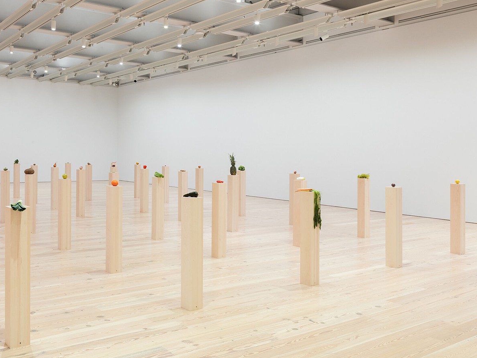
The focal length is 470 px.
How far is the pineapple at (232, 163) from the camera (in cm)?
771.1
